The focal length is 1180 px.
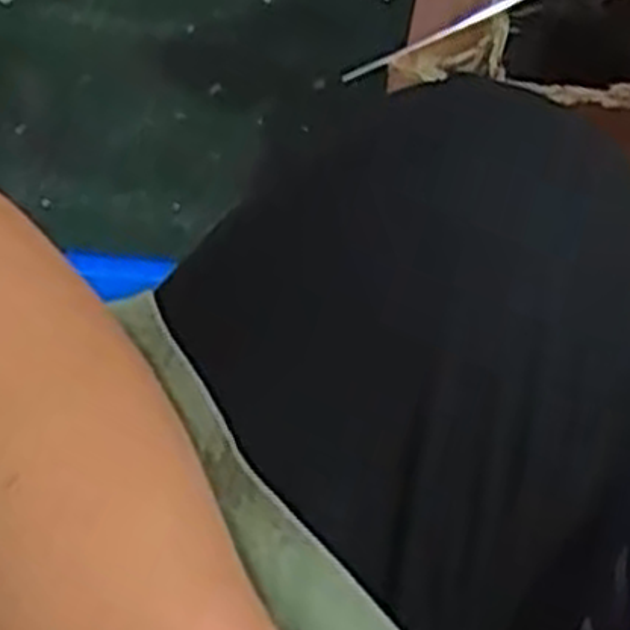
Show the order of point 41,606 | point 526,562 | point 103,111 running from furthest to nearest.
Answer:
point 103,111
point 526,562
point 41,606

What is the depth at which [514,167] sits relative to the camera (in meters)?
1.236

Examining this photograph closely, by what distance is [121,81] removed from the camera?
57.79 inches

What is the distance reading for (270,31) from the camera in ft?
4.931

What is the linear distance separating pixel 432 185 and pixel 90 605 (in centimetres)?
104.8

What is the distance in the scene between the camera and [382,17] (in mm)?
1391

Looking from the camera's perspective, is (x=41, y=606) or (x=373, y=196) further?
(x=373, y=196)

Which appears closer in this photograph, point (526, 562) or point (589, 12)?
point (526, 562)

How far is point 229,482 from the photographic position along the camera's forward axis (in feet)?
1.171

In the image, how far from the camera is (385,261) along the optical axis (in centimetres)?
133.8

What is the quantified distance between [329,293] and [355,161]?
15.5 cm

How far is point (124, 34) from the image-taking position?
1.533 m

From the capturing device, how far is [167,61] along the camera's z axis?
1492 mm

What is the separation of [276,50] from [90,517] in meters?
1.226

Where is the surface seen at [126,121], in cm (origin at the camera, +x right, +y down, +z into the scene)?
(-22.6, -23.4, 144.8)

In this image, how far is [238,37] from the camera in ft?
4.928

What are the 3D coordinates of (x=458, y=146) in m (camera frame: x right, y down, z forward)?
(0.156, -0.185, 1.283)

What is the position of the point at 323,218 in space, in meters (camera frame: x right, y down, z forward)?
(0.010, -0.111, 1.369)

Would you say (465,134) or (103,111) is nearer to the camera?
(465,134)

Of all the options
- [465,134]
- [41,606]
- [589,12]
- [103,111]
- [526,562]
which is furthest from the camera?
[103,111]

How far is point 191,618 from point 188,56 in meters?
1.260

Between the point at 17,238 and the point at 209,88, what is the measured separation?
110.3 cm

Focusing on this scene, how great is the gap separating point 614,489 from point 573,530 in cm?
1.8
